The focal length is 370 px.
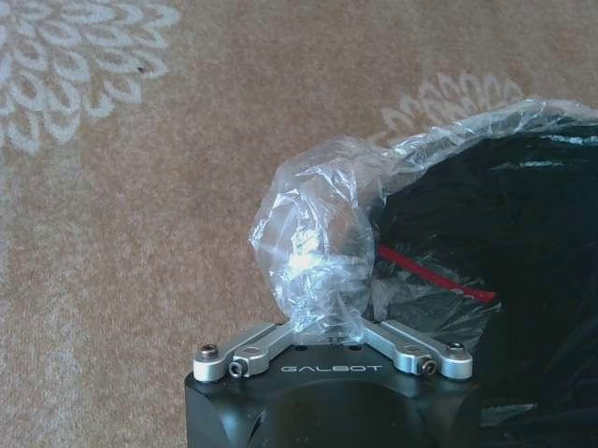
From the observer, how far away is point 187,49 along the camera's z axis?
526 mm

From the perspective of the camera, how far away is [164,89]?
49.8 cm

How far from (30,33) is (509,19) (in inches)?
31.17

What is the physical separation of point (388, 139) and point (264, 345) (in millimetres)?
460

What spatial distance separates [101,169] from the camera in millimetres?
445

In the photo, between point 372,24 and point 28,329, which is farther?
point 372,24

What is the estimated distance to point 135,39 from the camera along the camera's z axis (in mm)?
513

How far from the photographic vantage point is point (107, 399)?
37.2 cm

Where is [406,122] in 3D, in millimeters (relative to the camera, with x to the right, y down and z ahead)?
(163, -163, 562)

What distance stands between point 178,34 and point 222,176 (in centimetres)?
23.7

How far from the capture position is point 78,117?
0.461m

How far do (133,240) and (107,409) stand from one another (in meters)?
0.179

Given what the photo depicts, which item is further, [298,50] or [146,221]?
[298,50]

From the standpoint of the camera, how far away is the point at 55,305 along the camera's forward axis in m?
0.389

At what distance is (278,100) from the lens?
0.529 m

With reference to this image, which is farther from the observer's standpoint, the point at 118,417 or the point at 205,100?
the point at 205,100

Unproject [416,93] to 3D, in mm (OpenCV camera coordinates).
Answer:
(185, -216, 584)
